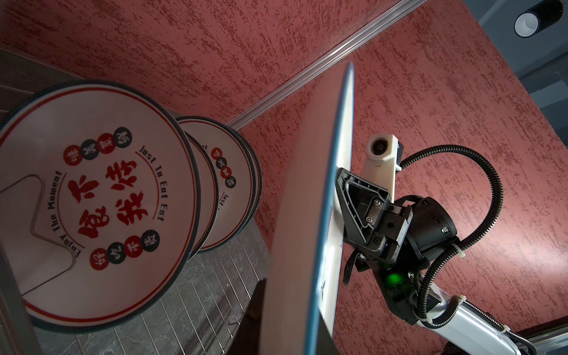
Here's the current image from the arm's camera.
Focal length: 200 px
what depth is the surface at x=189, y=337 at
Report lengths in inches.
12.4 inches
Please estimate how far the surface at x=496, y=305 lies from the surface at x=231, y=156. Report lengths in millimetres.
892 millimetres
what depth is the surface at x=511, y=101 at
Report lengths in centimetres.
61.1 centimetres
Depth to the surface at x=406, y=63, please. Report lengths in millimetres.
685 millimetres
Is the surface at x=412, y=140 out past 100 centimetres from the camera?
No
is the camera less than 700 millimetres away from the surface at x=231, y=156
Yes
